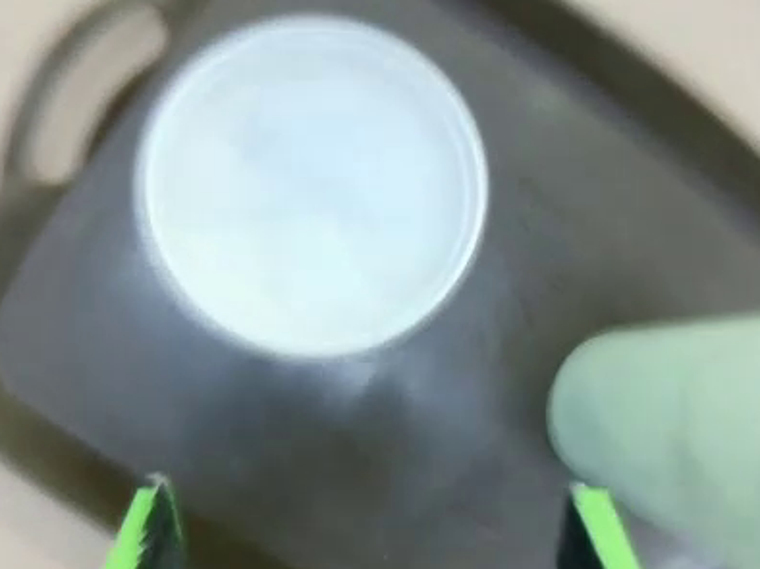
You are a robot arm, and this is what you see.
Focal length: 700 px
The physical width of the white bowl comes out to 12 centimetres.
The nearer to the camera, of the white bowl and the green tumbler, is the green tumbler.
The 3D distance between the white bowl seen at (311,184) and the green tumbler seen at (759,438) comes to 17 centimetres.
